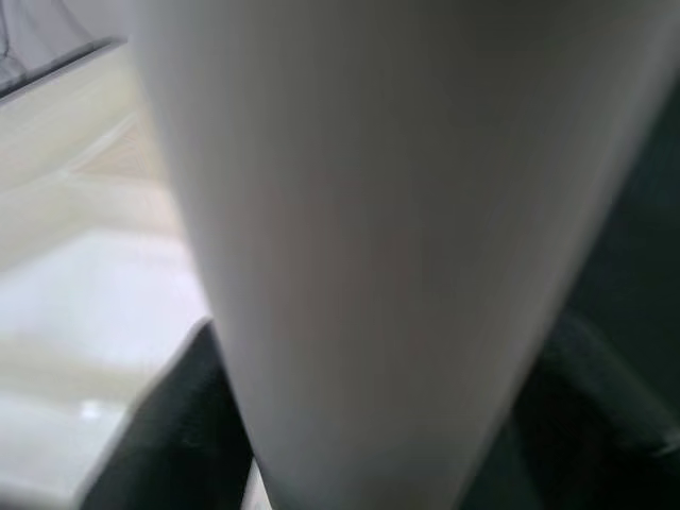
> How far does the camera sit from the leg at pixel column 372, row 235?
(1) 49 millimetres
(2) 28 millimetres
1
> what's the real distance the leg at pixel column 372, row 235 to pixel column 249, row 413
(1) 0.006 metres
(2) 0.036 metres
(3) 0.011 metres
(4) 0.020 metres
2
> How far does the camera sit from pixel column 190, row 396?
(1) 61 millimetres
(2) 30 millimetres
1
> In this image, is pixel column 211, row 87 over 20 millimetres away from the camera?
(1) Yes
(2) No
1
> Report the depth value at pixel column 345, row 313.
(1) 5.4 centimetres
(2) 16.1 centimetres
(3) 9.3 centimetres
1
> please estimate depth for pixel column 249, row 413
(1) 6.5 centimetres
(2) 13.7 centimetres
1
